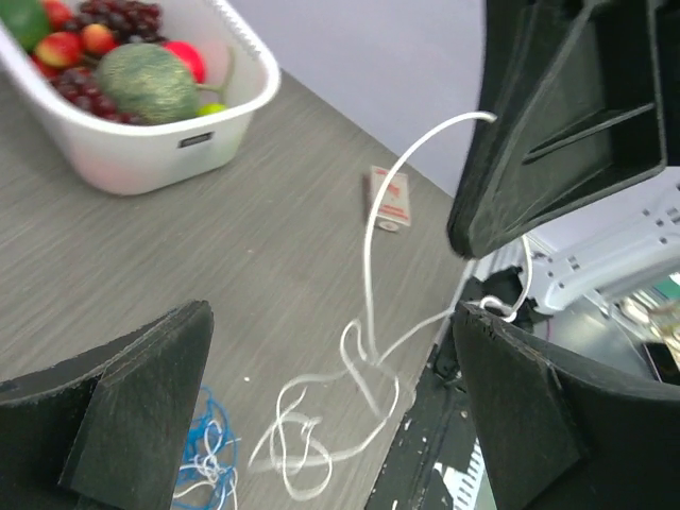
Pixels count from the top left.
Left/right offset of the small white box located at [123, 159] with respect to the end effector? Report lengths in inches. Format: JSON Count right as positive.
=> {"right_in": -9.3}
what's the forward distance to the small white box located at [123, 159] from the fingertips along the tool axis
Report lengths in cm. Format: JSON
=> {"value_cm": 29.7}
